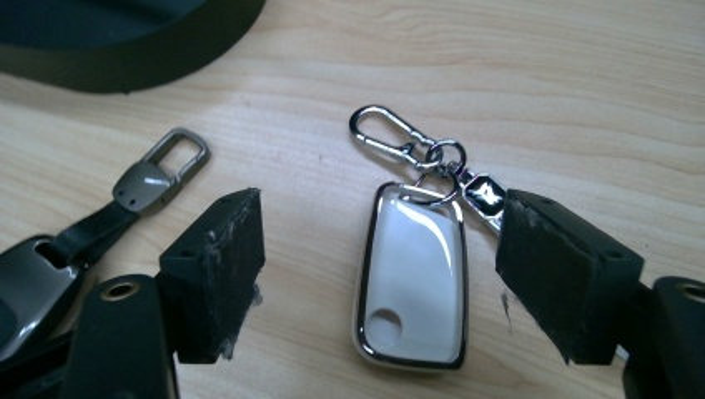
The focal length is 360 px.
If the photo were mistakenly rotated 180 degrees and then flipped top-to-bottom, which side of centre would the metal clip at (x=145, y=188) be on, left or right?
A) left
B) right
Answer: B
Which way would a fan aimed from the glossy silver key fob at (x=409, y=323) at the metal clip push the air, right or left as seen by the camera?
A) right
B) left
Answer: B
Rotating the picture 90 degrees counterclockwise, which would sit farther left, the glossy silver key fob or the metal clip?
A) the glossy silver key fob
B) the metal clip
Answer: B
